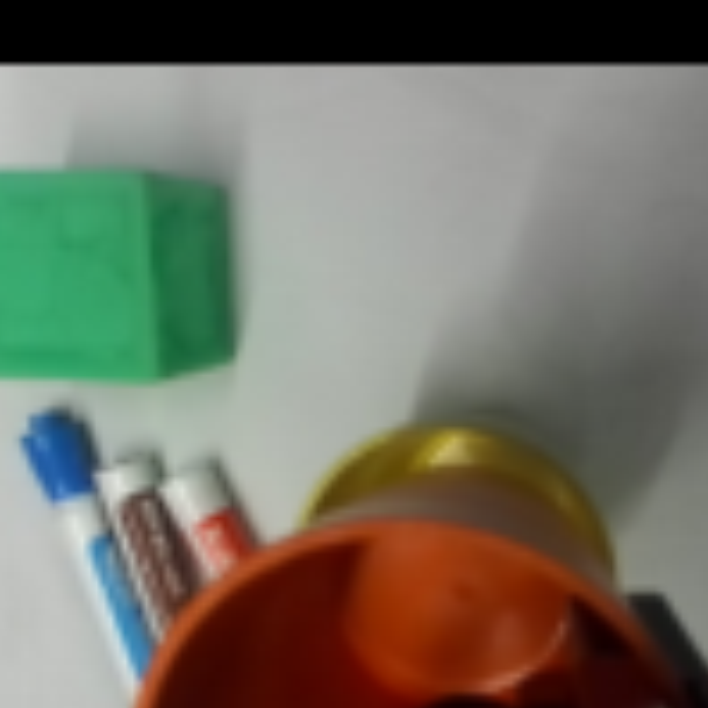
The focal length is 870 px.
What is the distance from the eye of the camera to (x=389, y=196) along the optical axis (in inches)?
10.97

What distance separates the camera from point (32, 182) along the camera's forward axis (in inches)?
9.83

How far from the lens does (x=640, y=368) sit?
0.261m

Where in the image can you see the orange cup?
(368,661)

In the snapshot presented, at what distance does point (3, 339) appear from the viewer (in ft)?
0.839

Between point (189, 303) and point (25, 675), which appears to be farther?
point (25, 675)

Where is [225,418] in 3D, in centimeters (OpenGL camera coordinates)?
(-4.2, -2.2, -29.7)

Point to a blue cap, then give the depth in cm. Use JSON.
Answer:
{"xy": [53, 454], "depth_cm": 29.6}

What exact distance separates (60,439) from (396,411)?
11.1 centimetres

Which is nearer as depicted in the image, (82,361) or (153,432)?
(82,361)

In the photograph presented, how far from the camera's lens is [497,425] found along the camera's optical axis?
0.273 m

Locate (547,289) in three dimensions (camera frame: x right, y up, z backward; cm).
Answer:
(5.9, 2.0, -26.8)

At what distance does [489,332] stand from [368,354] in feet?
0.130

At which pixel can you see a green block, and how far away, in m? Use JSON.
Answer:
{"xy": [89, 275], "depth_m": 0.248}

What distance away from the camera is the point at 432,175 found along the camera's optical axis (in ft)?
0.902

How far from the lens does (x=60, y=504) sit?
0.298 meters

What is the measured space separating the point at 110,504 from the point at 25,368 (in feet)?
0.194

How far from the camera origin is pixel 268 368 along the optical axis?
0.958 ft

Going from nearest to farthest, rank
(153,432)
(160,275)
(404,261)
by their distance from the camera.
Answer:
(160,275), (404,261), (153,432)

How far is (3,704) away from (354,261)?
0.215m

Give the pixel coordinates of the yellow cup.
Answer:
(454, 475)
